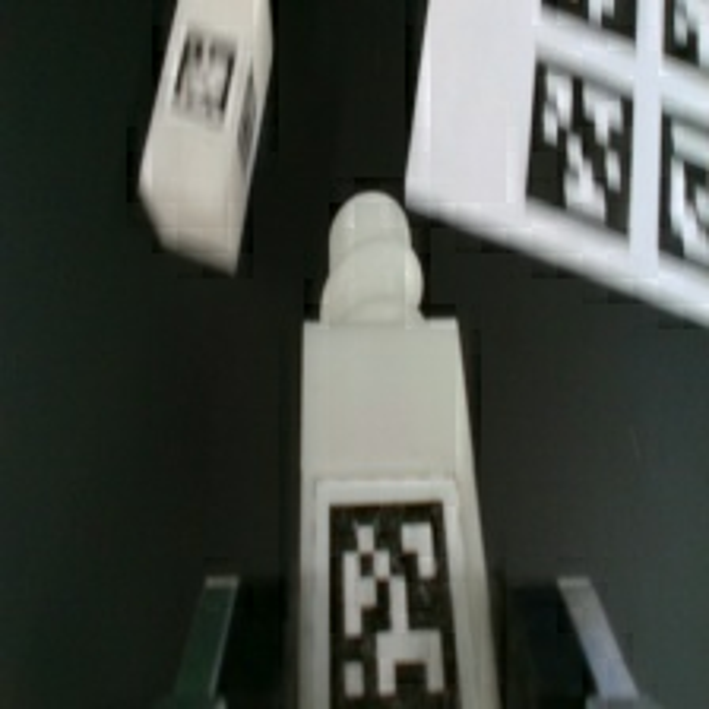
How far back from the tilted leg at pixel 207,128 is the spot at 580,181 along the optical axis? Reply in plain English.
1.7 inches.
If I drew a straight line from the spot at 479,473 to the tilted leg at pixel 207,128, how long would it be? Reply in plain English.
Somewhere around 5.1 inches.
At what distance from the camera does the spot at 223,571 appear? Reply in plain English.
Somewhere near 7.5 inches.
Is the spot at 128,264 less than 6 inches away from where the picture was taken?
Nope.
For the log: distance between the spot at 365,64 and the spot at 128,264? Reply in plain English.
Approximately 4.5 inches.
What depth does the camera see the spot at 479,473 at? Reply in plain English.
Looks like 8.0 inches.
